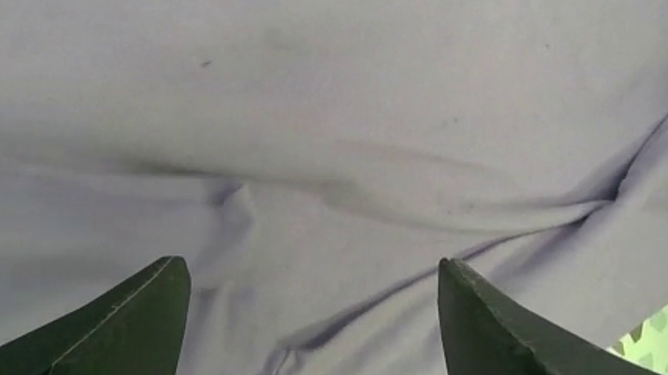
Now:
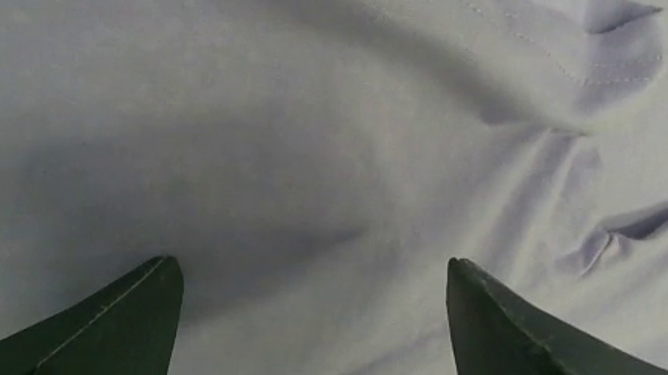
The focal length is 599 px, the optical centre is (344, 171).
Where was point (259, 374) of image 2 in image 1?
out of view
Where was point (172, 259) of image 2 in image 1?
on the gripper
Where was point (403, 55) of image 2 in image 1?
out of view
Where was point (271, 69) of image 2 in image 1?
out of view
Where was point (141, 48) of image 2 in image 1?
out of view
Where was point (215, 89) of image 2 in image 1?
out of view
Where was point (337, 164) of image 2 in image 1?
out of view
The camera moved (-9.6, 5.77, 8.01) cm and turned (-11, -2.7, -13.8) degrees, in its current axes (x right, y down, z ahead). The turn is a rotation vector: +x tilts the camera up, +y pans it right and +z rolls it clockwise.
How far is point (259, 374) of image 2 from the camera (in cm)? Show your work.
Match in image 1: out of view, so can't triangulate
Estimated depth: about 17.3 cm
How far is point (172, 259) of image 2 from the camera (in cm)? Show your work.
Match in image 1: it moves with the camera, so can't triangulate
Estimated depth: about 14.4 cm
